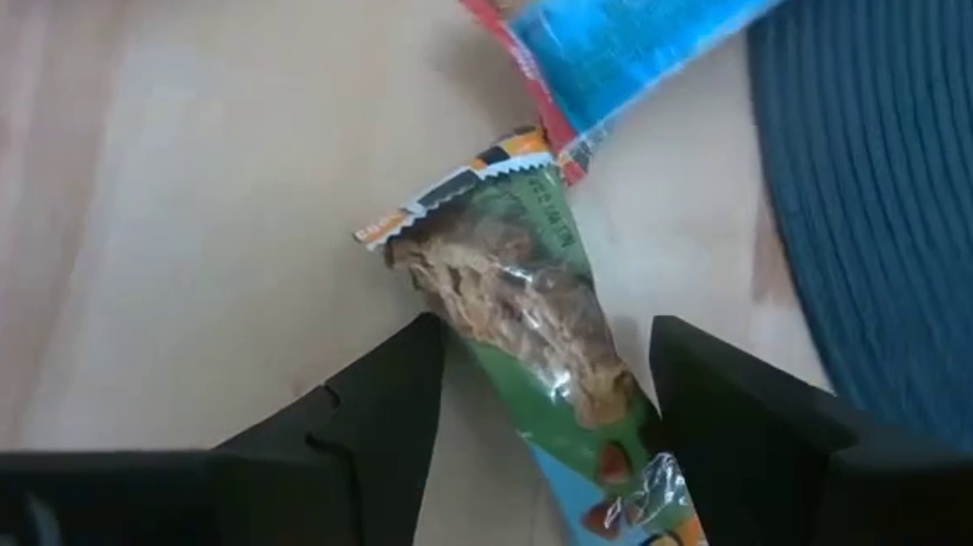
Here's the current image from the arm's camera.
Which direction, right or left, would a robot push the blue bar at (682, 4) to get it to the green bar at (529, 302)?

left

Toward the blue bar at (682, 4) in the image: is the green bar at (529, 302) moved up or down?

up

